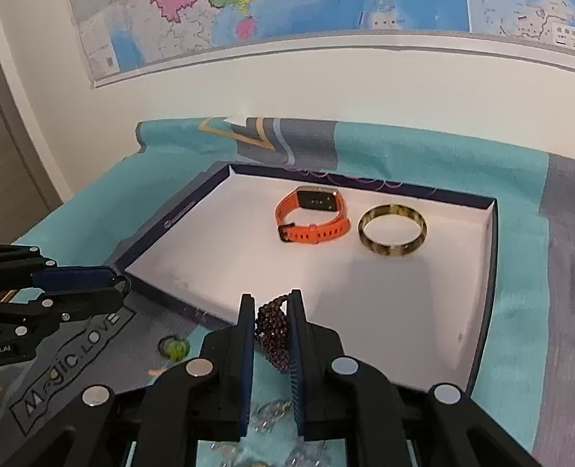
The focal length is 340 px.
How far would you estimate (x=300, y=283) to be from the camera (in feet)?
0.869

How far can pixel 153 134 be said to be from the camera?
583mm

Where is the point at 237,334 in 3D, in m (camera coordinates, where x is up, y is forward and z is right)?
(-0.030, 0.096, -0.015)

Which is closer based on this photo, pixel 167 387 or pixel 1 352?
pixel 167 387

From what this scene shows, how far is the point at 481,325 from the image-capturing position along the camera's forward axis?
0.181 metres

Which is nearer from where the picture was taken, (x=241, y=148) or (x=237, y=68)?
(x=237, y=68)

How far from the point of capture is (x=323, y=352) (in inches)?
3.55

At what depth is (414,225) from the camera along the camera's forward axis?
289 mm

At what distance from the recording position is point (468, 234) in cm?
26.7

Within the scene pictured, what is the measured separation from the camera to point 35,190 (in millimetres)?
1146

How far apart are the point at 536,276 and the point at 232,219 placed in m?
0.298

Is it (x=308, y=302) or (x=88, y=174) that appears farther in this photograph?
(x=88, y=174)

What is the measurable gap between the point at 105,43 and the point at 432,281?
71.6 centimetres

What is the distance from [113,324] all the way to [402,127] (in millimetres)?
364

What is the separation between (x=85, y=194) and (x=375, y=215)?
462mm

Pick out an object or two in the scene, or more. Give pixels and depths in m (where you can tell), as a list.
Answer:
- small green ring (174, 347)
- orange watch (310, 216)
- purple beaded bracelet (270, 327)
- mottled bangle (393, 232)
- clear crystal bracelet (267, 449)
- white floor (482, 281): 0.225 m

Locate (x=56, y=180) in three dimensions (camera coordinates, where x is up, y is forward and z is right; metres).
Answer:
(0.230, 1.216, -1.029)

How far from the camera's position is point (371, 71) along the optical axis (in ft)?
1.097
